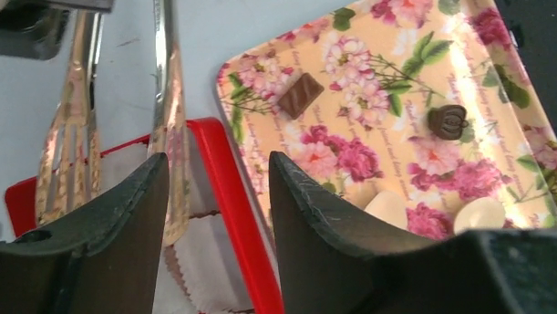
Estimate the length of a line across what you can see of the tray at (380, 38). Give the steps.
Physical size: about 21.6 cm
Opposite edges: (261, 208), (533, 88)
Apparent size = sqrt((533 - 261)^2 + (208 - 88)^2) = 297 px
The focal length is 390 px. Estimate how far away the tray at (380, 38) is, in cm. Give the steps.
Depth = focal length * physical size / apparent size = 390 * 21.6 / 297 = 28.4 cm
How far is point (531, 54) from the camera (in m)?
0.281
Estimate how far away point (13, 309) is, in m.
0.047
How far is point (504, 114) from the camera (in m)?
0.286
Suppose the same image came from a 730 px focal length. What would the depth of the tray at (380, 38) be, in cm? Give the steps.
Depth = focal length * physical size / apparent size = 730 * 21.6 / 297 = 53.1 cm
